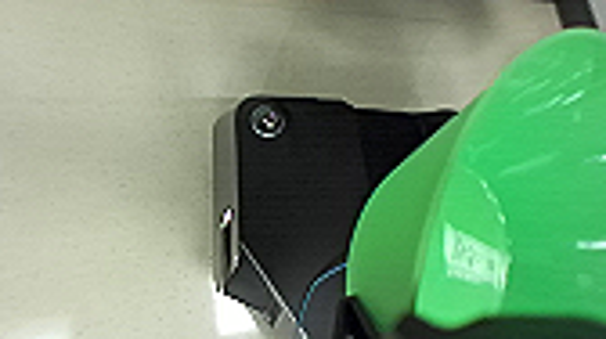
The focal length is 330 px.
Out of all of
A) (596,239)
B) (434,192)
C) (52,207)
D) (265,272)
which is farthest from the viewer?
(52,207)

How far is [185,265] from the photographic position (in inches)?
28.80

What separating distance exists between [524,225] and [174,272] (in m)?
0.700

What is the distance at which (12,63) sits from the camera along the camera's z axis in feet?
2.380

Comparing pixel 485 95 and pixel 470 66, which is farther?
pixel 470 66

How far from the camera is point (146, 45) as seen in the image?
815 mm

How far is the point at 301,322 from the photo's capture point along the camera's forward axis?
447 millimetres

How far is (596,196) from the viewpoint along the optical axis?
17.8 centimetres

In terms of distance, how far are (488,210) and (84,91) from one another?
0.849 metres

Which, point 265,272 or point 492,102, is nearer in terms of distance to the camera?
point 492,102

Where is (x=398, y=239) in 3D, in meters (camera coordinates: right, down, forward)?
(0.036, 0.026, 0.123)

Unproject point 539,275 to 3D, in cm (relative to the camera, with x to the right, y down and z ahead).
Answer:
(13.6, 6.1, 18.7)

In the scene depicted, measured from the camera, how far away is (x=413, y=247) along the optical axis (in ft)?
0.370

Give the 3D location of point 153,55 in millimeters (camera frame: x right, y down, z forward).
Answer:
(-372, -284, 814)

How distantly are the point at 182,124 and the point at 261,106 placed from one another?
349 mm

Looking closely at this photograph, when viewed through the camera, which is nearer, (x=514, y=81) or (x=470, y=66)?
(x=514, y=81)

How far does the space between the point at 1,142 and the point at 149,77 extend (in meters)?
0.326

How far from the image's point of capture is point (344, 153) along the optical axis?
557 millimetres

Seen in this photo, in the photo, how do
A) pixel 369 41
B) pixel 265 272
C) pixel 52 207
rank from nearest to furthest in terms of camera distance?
pixel 265 272 → pixel 52 207 → pixel 369 41

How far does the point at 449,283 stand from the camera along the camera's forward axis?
178mm

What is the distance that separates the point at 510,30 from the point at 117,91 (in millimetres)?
1398

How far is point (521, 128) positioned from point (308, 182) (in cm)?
35.6

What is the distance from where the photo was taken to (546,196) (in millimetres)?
189
